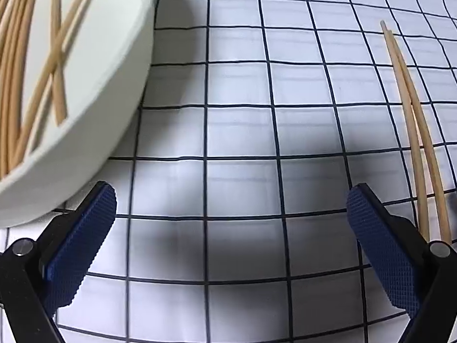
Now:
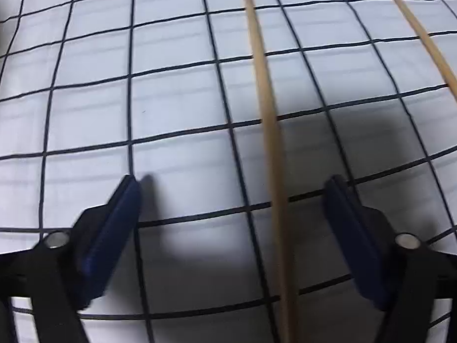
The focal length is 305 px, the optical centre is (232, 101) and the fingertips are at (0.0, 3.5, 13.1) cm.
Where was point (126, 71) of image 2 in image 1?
[319, 60]
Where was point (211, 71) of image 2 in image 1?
[372, 70]
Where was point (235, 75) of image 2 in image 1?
[386, 76]
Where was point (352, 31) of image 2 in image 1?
[441, 60]
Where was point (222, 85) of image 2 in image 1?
[380, 80]
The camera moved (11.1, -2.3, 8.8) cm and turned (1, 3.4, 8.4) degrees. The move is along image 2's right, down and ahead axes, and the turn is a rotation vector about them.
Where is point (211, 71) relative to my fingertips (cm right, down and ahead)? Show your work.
In image 1: (372, 70)
Lens distortion: too large to triangulate
Depth ≈ 15.7 cm
Right of the camera = (x - centre x) * depth / focal length = (211 - 232) * 15.7 / 305 = -1.1 cm
Down from the camera = (y - centre y) * depth / focal length = (71 - 101) * 15.7 / 305 = -1.5 cm
Offset = (right, down, depth) - fingertips = (-1.1, -1.5, 15.7) - (0.0, 3.5, 13.1) = (-1.1, -5.0, 2.6) cm
Would the fingertips close on that exact spot? no
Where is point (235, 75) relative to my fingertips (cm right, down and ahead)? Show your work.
In image 1: (386, 76)
Lens distortion: too large to triangulate
Depth ≈ 15.5 cm
Right of the camera = (x - centre x) * depth / focal length = (235 - 232) * 15.5 / 305 = 0.2 cm
Down from the camera = (y - centre y) * depth / focal length = (75 - 101) * 15.5 / 305 = -1.3 cm
Offset = (right, down, depth) - fingertips = (0.2, -1.3, 15.5) - (0.0, 3.5, 13.1) = (0.2, -4.8, 2.4) cm
Would the fingertips close on that exact spot? no
